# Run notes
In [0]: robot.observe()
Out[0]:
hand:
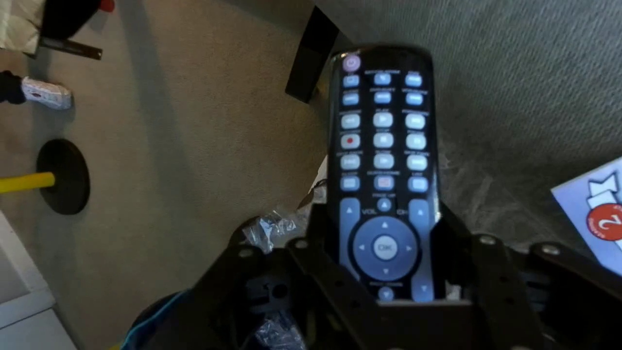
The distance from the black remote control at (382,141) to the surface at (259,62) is 102.8 cm.
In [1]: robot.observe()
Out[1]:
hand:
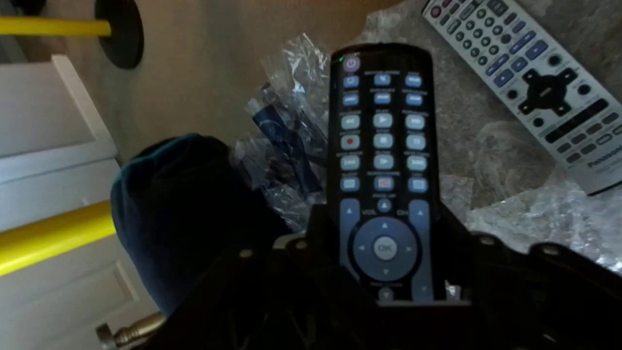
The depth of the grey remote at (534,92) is 25.6 cm.
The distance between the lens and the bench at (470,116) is 30.9 cm.
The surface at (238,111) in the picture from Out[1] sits 125.6 cm from the camera.
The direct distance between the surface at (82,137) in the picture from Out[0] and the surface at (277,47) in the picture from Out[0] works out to 98.2 cm.
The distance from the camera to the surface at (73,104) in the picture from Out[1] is 175.9 cm.
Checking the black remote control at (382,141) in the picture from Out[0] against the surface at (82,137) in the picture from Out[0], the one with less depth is the black remote control at (382,141) in the picture from Out[0].
